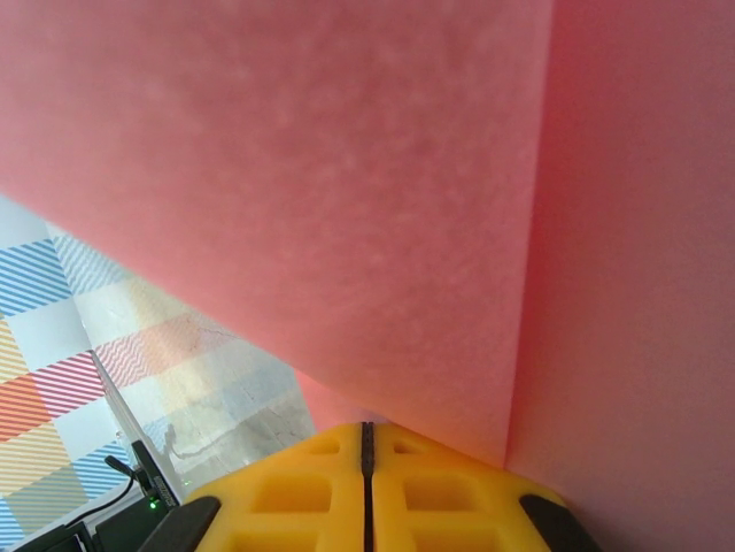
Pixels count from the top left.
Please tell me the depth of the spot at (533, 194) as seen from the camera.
2 inches.
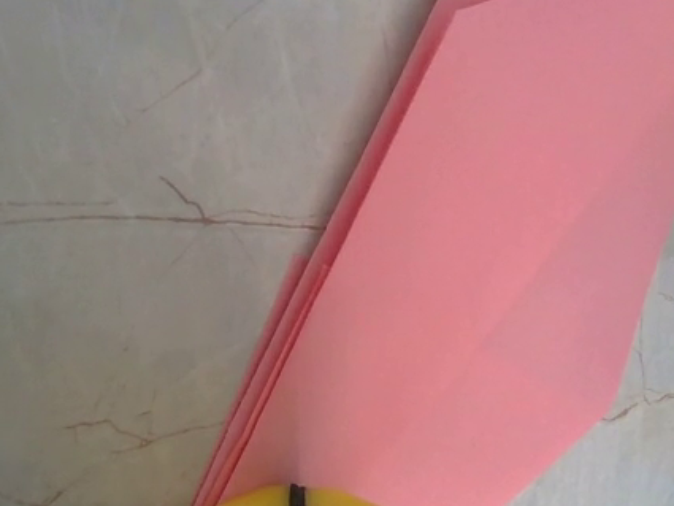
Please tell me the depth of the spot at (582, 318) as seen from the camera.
5 inches.
